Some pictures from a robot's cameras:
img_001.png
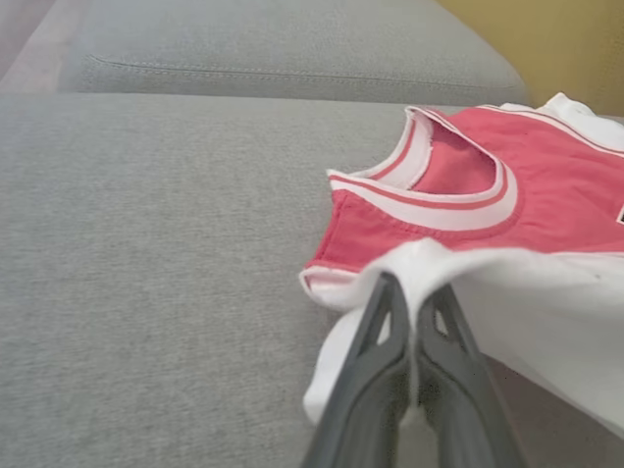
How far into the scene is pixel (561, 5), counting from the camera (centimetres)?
59.4
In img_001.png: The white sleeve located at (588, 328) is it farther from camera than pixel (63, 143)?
no
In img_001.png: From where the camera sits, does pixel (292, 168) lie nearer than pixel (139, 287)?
no
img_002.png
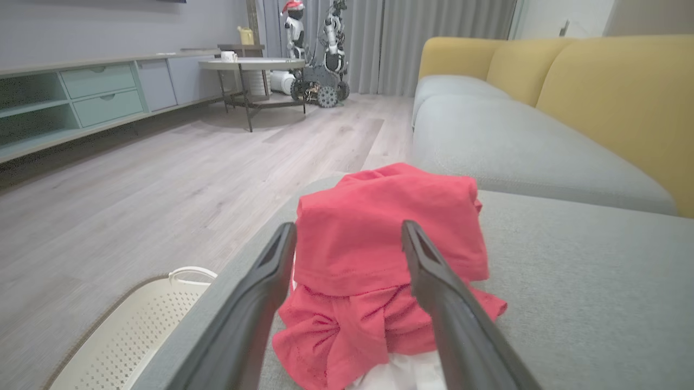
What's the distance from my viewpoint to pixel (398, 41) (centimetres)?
316.2
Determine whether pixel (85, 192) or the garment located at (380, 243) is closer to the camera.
garment located at (380, 243)
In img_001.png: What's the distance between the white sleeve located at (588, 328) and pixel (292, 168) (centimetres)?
19.8
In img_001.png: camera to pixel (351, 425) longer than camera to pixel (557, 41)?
no
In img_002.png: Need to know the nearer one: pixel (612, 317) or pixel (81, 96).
pixel (612, 317)
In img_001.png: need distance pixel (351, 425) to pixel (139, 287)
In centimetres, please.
15.4
